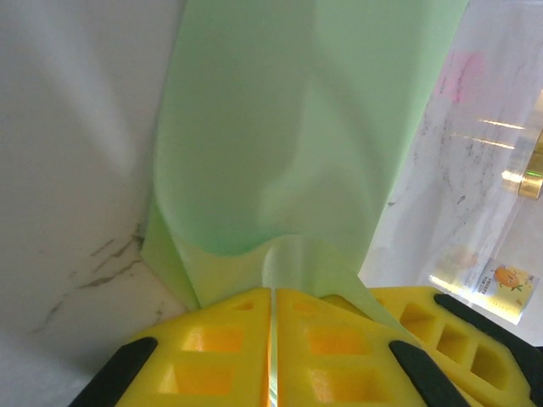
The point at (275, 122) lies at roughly 7.1 centimetres from the camera.
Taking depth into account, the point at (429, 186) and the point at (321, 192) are 9.5 centimetres apart.
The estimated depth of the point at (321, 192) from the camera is 9.3 centimetres.
